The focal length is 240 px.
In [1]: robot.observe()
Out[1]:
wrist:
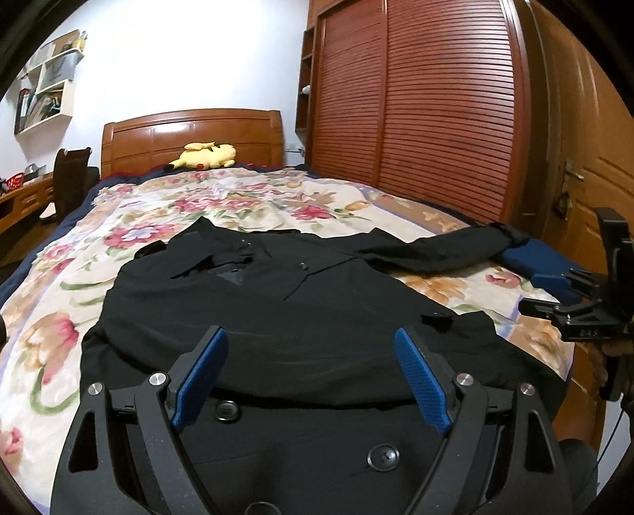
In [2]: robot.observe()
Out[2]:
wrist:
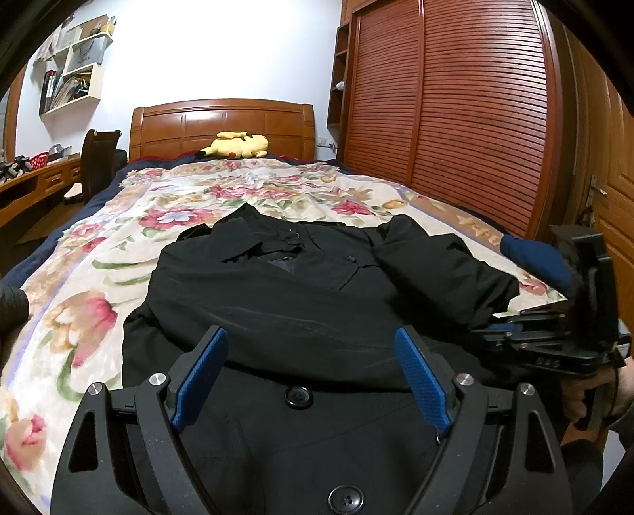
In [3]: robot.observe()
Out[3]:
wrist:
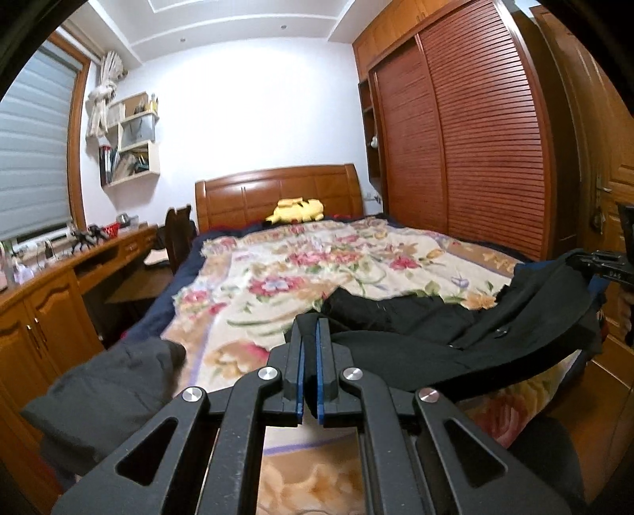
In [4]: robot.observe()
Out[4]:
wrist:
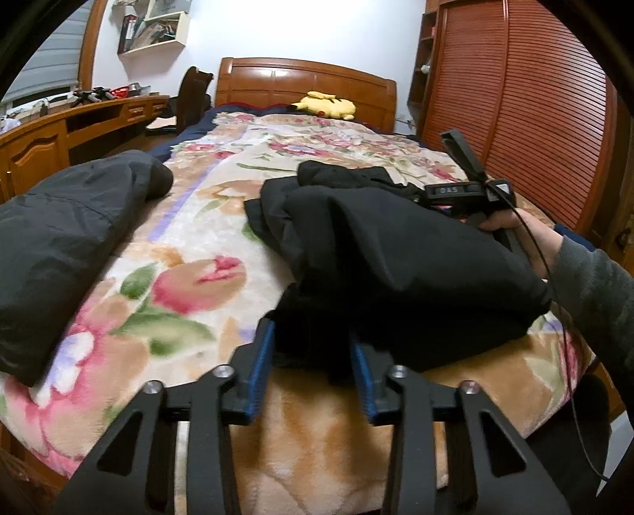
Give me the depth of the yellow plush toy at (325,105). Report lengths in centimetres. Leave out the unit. 136.0
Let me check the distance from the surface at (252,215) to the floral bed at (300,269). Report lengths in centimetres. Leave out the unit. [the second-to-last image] 105.5
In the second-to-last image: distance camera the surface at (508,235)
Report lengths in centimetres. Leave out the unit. 83.7
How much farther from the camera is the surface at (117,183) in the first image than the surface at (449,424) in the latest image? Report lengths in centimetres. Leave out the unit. 99.7
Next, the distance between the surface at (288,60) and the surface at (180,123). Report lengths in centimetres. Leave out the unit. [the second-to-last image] 113.6
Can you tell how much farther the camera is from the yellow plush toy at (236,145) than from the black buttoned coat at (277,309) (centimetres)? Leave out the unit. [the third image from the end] 108.6
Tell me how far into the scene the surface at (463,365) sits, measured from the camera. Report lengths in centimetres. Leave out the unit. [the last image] 13.9
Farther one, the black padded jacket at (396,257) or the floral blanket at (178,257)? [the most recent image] floral blanket
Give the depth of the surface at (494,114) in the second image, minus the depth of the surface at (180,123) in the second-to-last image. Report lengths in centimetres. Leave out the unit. -99.9
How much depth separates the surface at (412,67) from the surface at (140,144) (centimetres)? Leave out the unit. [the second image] 36.3
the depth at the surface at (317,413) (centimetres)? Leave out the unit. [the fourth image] 10.6
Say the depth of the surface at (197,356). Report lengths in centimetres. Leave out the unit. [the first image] 8.4
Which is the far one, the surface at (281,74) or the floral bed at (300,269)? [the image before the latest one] surface at (281,74)
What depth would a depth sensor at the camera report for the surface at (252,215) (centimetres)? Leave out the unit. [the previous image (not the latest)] 185.5
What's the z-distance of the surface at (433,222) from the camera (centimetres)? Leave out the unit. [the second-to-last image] 136.6
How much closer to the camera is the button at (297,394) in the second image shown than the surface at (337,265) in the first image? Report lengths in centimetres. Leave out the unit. 22.8
